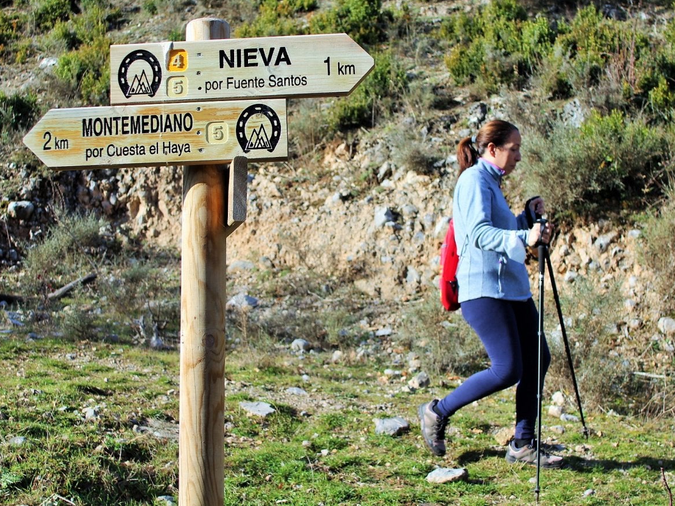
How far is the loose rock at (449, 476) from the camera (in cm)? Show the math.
Edge pixels: (427, 475), (468, 475)
True size ≈ 24.2 cm
Apparent size = 468 − 427 = 41 px
Focal length ≈ 710 px
Depth = focal length × true size ÷ apparent size = 710 × 24.2 ÷ 41 = 419.1 cm
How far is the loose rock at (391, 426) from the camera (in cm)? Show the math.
Edge pixels: (374, 429), (409, 425)
True size ≈ 24.4 cm
Apparent size = √((409 − 374)² + (429 − 425)²) = 35 px
Depth = focal length × true size ÷ apparent size = 710 × 24.4 ÷ 35 = 495.0 cm
